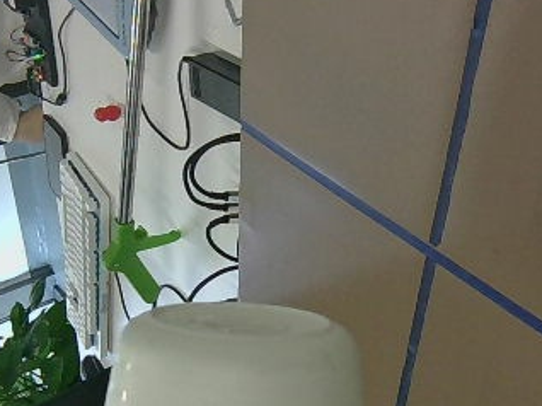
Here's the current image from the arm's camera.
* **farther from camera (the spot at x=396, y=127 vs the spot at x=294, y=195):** the spot at x=294, y=195
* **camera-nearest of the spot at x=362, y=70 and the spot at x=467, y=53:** the spot at x=467, y=53
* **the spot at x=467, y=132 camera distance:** 0.521 m
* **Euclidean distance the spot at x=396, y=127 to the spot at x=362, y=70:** 0.048 m
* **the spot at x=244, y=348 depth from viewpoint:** 0.166 m
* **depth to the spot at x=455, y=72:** 0.515 m
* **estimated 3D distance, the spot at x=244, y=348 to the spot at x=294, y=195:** 0.542 m
